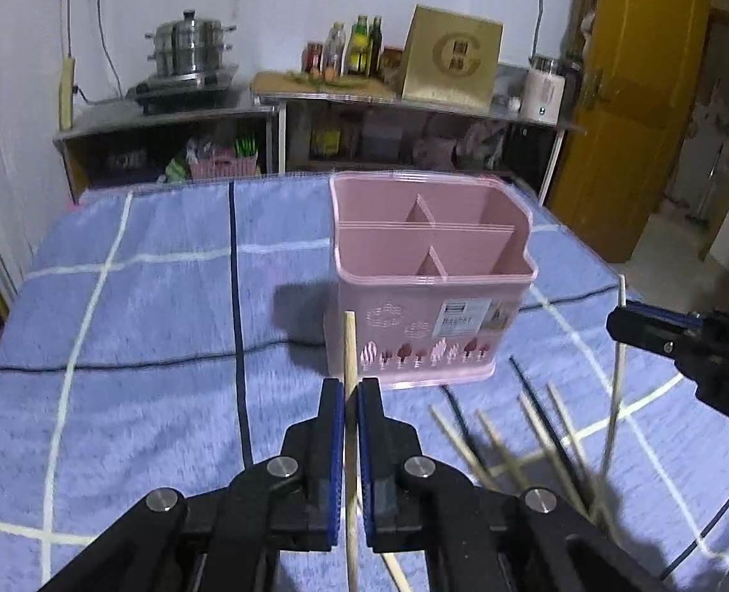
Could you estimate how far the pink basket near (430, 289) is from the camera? 25 centimetres
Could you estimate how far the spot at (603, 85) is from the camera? 117 centimetres
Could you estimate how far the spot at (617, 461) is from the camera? 26 centimetres
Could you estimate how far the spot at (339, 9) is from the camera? 121 centimetres
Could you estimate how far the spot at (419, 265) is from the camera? 29 centimetres
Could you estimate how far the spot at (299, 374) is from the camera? 31 centimetres
